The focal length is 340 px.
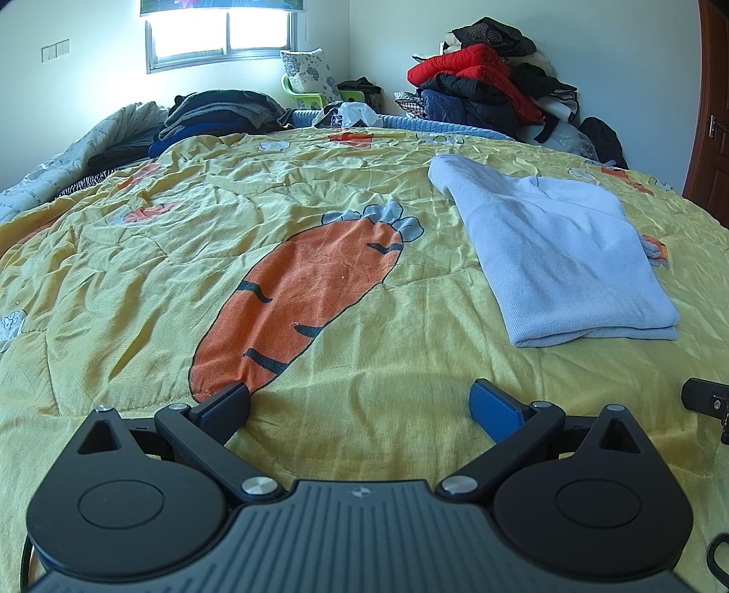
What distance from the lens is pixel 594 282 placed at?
0.628ft

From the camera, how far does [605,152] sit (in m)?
1.366

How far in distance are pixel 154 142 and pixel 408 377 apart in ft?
2.890

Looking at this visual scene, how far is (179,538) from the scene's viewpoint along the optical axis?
4.1cm

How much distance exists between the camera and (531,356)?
164mm

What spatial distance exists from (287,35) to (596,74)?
212.9 cm

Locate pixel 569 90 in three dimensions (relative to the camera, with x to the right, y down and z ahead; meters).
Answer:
(1.194, -1.212, 1.389)

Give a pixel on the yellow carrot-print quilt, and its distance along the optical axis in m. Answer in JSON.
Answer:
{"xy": [137, 283], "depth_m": 0.216}

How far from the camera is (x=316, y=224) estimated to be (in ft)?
0.946

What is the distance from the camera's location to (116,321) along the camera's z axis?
0.180 m

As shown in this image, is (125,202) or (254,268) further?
(125,202)

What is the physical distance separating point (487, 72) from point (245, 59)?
5.236 feet

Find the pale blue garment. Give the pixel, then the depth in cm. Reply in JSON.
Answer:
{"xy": [561, 256], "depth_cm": 20.7}

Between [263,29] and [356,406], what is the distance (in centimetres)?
265.0

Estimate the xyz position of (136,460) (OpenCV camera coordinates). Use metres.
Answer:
(-0.049, 0.034, 0.057)

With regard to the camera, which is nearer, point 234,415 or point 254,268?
point 234,415

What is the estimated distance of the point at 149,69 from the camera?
1.362m

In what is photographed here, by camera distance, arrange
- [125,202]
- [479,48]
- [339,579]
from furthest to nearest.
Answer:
[479,48]
[125,202]
[339,579]

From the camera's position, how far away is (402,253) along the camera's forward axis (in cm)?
24.3
